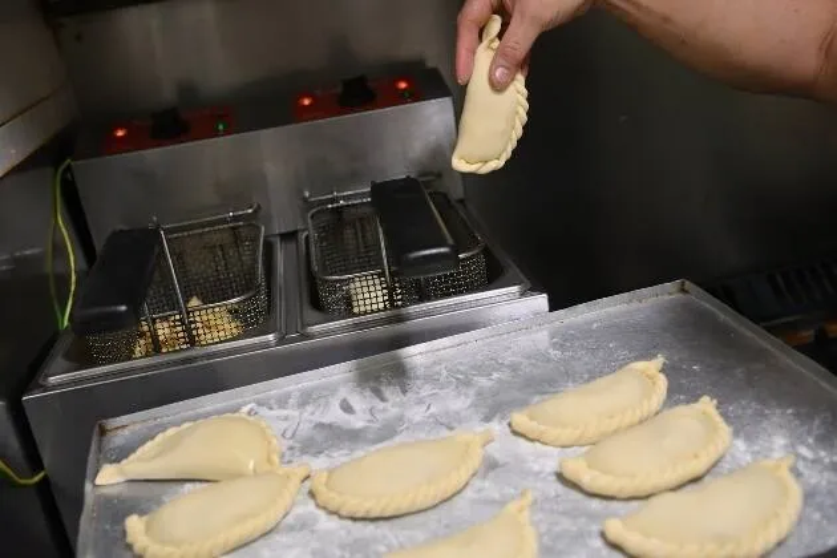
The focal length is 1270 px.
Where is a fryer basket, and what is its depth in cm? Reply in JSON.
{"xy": [370, 263], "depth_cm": 126.2}
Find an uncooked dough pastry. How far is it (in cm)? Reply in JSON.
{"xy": [201, 452], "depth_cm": 98.4}
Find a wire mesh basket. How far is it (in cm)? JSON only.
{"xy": [195, 292], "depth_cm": 127.3}
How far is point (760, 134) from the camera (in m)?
1.501
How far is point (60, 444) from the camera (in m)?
1.093
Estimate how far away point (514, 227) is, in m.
1.512
